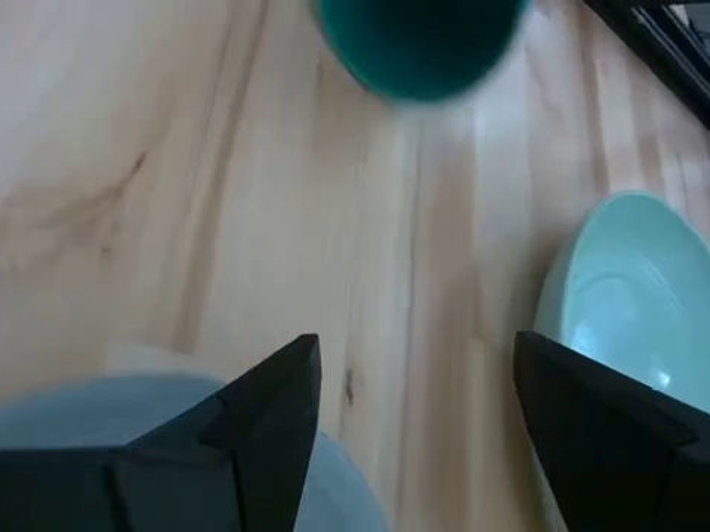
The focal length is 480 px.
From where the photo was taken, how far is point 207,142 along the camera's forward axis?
0.15m

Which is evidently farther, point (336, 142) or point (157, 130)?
point (336, 142)

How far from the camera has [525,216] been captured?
0.25m

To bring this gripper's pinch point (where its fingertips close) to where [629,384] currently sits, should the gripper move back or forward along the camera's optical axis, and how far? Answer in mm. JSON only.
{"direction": "back", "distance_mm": 34}

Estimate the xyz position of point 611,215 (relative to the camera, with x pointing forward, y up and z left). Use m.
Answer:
(0.242, 0.026, -0.133)

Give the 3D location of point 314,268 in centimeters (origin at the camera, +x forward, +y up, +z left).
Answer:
(16.3, -0.1, 1.4)

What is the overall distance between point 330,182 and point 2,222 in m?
0.10

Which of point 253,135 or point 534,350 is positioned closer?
point 534,350

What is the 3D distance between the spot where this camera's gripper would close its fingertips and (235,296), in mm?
62

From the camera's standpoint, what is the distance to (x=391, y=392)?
0.17m

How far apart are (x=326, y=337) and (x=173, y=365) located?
49 millimetres

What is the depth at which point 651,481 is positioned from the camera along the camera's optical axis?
6.0cm

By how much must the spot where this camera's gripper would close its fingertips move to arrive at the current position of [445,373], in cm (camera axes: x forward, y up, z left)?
(7.6, -2.1, -2.1)

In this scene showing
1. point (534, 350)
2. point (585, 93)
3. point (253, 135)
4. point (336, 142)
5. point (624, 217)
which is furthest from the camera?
point (585, 93)

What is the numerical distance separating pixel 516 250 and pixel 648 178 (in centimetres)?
20.2

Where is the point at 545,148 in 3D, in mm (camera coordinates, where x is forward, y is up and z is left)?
(276, 69, -111)

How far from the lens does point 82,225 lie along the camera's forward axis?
0.12 m

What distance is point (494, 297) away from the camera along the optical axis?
0.700ft

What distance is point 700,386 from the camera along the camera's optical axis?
286 millimetres

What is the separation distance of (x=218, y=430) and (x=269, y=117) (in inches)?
5.08

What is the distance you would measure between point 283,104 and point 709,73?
0.51m

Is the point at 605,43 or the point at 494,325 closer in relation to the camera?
the point at 494,325

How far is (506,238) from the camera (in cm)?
23.1

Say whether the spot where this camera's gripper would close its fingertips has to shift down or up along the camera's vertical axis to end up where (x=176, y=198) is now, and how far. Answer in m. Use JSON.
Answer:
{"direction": "up", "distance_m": 0.040}

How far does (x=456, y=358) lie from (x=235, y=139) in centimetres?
11.6

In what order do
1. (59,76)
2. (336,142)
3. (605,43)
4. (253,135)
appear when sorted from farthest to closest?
(605,43) > (336,142) > (253,135) > (59,76)

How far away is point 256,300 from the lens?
5.80 inches
